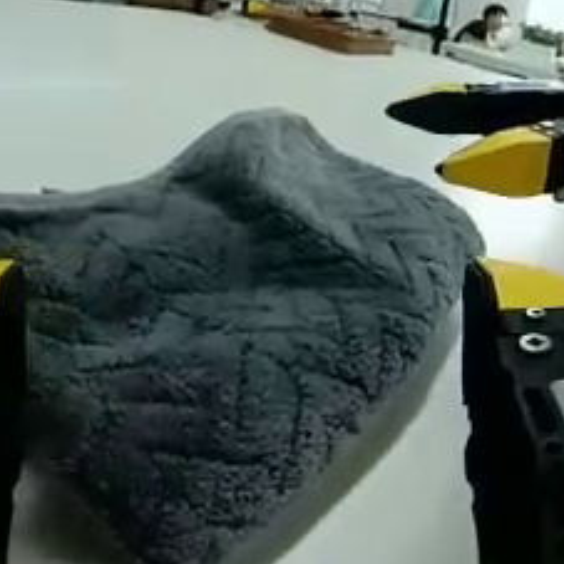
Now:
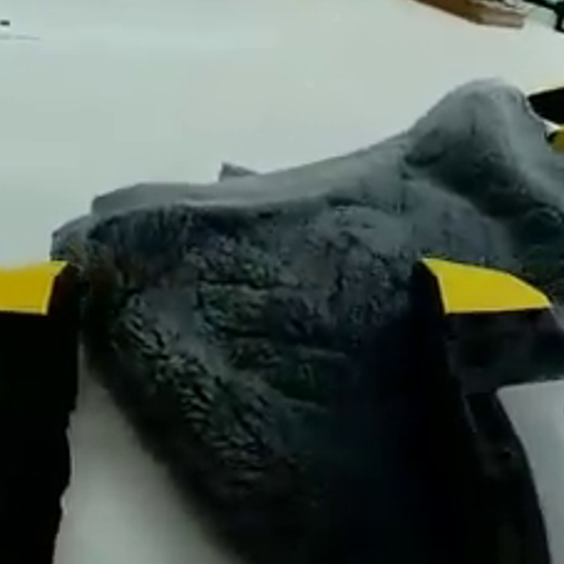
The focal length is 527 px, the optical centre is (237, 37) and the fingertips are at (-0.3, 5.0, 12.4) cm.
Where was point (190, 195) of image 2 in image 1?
out of view
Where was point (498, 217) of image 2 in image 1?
[242, 221]
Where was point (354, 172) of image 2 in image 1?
[129, 188]
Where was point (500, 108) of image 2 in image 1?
[266, 133]
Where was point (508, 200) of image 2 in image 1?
[250, 207]
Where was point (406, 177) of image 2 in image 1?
[168, 191]
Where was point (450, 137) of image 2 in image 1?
[211, 159]
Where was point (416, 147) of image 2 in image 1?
[182, 168]
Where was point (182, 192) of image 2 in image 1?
out of view
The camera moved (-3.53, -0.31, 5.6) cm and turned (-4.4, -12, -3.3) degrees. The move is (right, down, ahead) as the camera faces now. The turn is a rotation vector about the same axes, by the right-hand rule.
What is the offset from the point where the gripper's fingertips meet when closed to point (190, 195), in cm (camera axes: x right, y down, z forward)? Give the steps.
In image 1: out of view, so can't triangulate
Depth by eye ≈ 13.5 cm
Right of the camera ≈ -1.3 cm
Down from the camera ≈ 4.2 cm
Offset = (right, down, depth) − fingertips = (-1.3, 4.2, 13.5) − (-0.3, 5.0, 12.4) = (-1.0, -0.8, 1.1) cm
Would closing now pinch that exact spot? maybe
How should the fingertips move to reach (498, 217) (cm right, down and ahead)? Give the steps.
In image 1: (242, 221)
Lens distortion: too large to triangulate
Depth by eye ≈ 15.1 cm
Right of the camera ≈ 8.6 cm
Down from the camera ≈ 5.9 cm
Offset = (right, down, depth) − fingertips = (8.6, 5.9, 15.1) − (-0.3, 5.0, 12.4) = (8.9, 0.9, 2.7) cm
Would closing now pinch that exact spot? no
